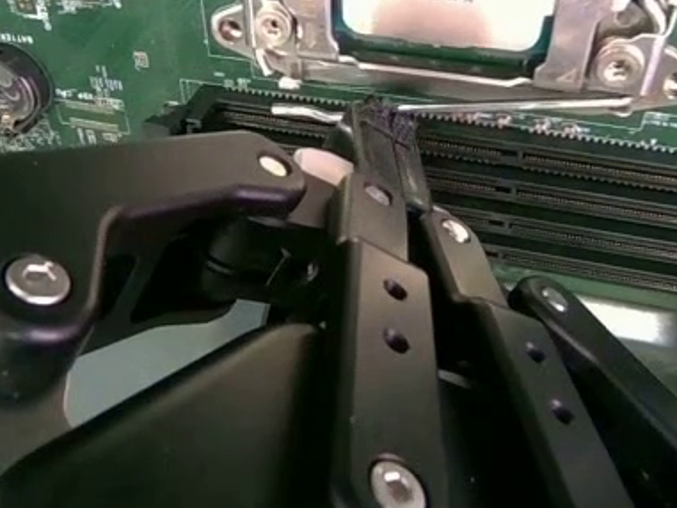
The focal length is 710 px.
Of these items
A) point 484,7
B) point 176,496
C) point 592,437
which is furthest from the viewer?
point 484,7

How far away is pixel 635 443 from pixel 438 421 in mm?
40

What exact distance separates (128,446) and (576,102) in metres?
0.102

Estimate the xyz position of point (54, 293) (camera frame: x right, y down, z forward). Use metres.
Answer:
(-0.029, 0.004, 0.071)

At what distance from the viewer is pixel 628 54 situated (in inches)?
5.03

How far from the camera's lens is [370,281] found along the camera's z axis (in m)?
0.095

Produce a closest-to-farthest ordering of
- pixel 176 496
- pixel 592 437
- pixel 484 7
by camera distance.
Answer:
pixel 176 496
pixel 592 437
pixel 484 7

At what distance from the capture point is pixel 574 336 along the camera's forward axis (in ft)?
0.368

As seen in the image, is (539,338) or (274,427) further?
(539,338)

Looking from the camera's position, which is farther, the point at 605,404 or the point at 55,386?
the point at 605,404

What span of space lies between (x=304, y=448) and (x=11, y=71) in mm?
143

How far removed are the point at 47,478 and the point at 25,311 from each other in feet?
0.055

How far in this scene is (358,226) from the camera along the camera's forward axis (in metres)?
0.108

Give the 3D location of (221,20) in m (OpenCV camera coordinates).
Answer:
(-0.026, -0.052, 0.152)

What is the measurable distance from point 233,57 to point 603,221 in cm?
9.2

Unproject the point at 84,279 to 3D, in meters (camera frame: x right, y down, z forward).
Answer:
(-0.027, 0.003, 0.075)

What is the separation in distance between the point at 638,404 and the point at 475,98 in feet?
0.239

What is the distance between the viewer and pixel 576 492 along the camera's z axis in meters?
0.077

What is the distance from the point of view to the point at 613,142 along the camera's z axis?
0.491 ft

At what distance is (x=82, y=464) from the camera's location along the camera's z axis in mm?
62

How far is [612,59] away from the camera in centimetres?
12.9

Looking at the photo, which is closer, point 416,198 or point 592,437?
point 592,437

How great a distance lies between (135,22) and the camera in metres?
0.160
